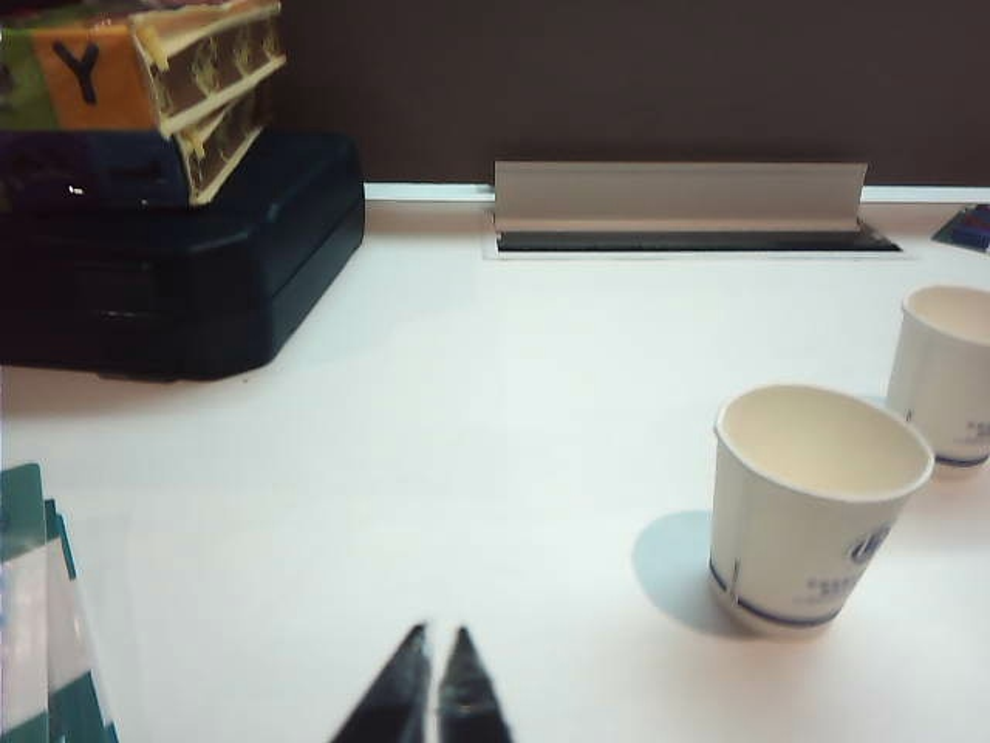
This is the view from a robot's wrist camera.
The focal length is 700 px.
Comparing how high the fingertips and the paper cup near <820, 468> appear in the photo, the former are lower.
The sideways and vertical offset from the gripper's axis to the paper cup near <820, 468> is 14.0 cm to the right and 10.2 cm down.
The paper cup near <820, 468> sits 25.0 cm from the gripper's fingertips.
